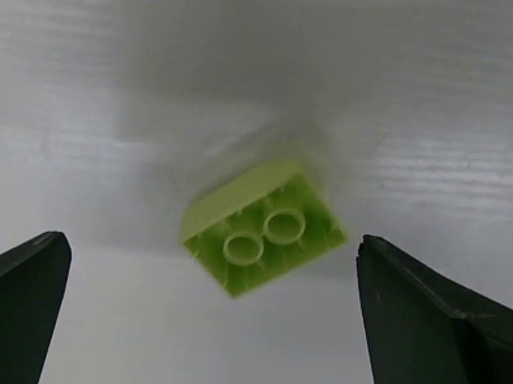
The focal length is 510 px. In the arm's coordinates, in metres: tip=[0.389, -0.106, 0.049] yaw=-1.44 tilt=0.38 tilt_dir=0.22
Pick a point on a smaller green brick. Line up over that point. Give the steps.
Smaller green brick: pixel (267, 223)
Where the gripper would land: (209, 211)
Offset right in the image: about 0.019 m
Offset up in the image: about -0.001 m
Image right, in the arm's axes = (cos(yaw), sin(yaw)) = (cos(-1.44), sin(-1.44)) = (0.130, -0.991)
Image up, in the arm's axes = (-sin(yaw), cos(yaw)) = (0.991, 0.130)
Move = offset right * image right + offset up * image up = 0.019 * (0.130, -0.991) + (-0.001) * (0.991, 0.130) = (0.001, -0.019) m
Target = tip + move = (0.389, -0.106) + (0.001, -0.019) = (0.390, -0.125) m
Distance to move = sqrt(0.001^2 + (-0.019)^2) = 0.019 m
Lined up already (within 0.02 m)? 0.019 < 0.02, so yes
